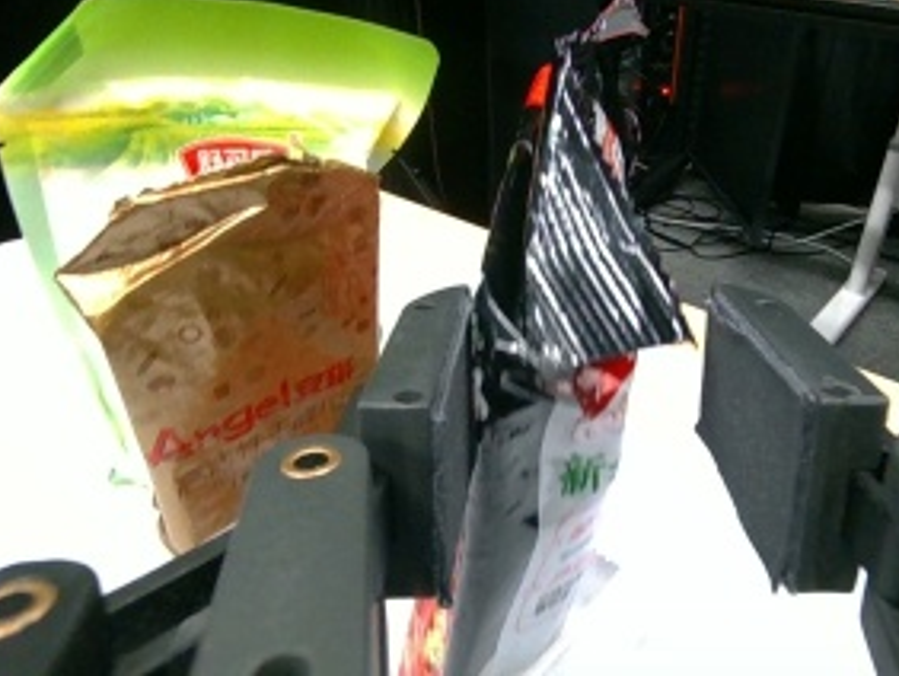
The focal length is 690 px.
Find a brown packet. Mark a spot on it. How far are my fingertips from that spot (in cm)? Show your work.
Where the fingertips would meet: at (585, 346), depth ≈ 11.2 cm
Brown packet: at (221, 285), depth ≈ 17.9 cm
Ahead = object depth - fingertip depth = 17.9 - 11.2 = 6.7 cm
Right of the fingertips ≈ -8.9 cm
Down from the fingertips ≈ -1.1 cm
Total distance = sqrt(ahead^2 + right^2 + down^2) = sqrt(6.7^2 + (-8.9)^2 + (-1.1)^2) = 11.2 cm
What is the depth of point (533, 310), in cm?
8.5
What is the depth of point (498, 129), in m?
1.700
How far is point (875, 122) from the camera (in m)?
1.816
